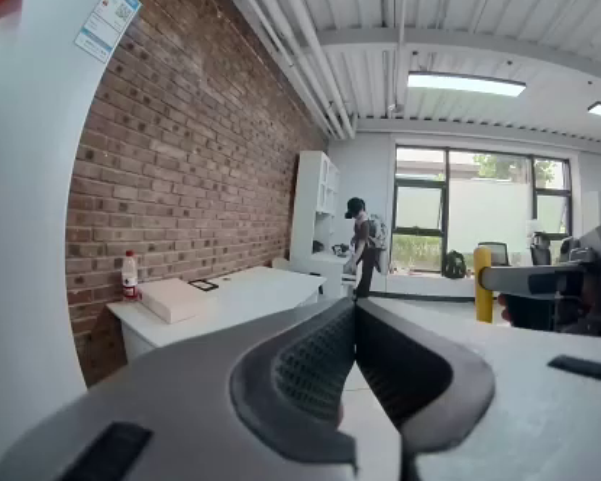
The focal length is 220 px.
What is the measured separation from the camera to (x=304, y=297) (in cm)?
132.8

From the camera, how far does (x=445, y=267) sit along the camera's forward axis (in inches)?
124.94

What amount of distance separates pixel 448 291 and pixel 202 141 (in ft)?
12.573

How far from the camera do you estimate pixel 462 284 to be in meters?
3.004

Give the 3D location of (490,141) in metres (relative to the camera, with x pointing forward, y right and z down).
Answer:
(2.656, 3.323, -1.661)

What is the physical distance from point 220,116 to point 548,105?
4.144m

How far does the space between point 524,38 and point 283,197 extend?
294.8cm

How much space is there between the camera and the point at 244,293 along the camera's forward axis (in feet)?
4.249

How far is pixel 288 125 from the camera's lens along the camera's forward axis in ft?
7.024

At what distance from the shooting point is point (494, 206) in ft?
9.465

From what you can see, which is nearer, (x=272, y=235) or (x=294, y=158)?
(x=272, y=235)

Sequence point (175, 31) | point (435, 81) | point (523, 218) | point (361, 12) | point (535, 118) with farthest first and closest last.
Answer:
1. point (523, 218)
2. point (535, 118)
3. point (435, 81)
4. point (361, 12)
5. point (175, 31)

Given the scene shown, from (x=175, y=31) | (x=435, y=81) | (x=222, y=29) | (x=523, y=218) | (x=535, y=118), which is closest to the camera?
(x=175, y=31)

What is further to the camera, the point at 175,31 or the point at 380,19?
the point at 380,19

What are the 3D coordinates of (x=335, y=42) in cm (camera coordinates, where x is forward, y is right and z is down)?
(143.4, 22.4, -174.0)

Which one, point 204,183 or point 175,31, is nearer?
point 175,31

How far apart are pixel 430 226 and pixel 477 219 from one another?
34.26 inches

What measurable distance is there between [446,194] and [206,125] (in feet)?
12.133

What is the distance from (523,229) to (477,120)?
87.43 inches

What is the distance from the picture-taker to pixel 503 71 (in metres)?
1.283

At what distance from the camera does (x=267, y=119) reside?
175.2 cm

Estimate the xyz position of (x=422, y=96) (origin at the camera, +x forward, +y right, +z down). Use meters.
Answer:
(2.285, 1.645, -1.994)

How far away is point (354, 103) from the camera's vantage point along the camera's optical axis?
110.31 inches
